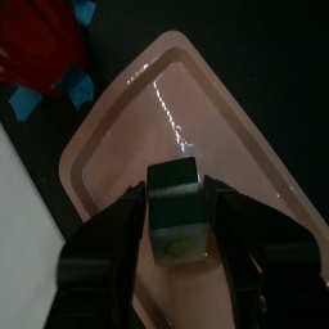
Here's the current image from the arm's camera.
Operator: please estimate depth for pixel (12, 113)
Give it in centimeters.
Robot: 19.5 cm
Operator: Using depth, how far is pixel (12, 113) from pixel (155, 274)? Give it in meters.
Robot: 0.179 m
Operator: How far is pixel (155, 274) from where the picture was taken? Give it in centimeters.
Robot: 17.0 cm
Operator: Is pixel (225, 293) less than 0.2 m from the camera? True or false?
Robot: true
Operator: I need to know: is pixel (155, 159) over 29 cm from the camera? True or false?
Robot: false
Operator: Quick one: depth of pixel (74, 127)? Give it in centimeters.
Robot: 18.7 cm
